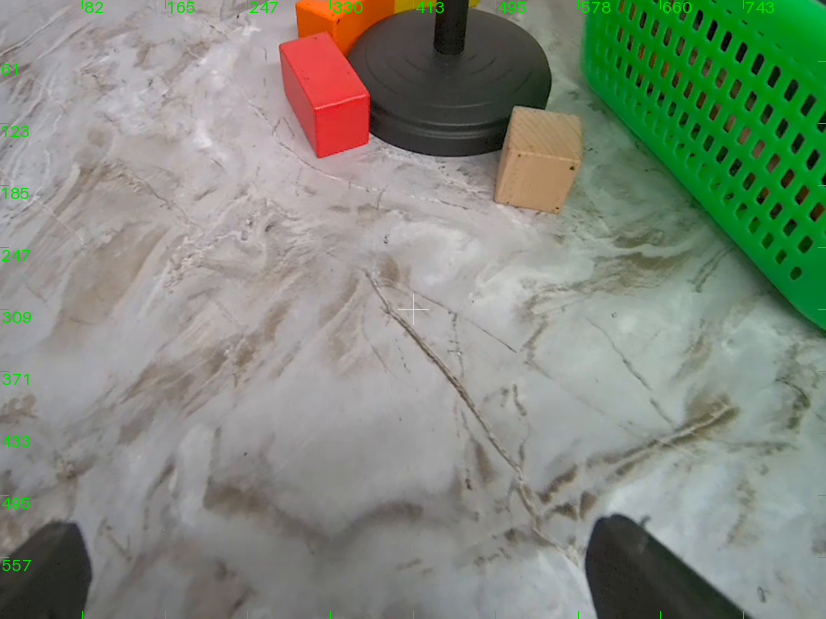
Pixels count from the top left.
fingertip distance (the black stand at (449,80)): 21.4 cm
